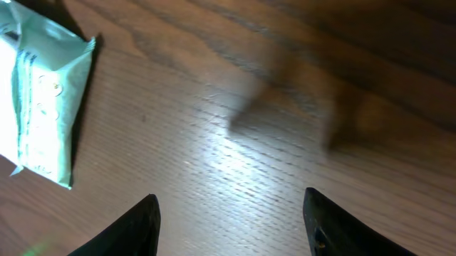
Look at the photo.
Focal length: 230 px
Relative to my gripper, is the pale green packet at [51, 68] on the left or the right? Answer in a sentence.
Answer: To line up with the pale green packet at [51, 68], the gripper must shift left.
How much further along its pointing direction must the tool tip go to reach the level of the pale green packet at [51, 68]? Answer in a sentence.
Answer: The forward offset of the pale green packet at [51, 68] from the gripper's fingertips along the gripper's pointing direction is 0.055m.
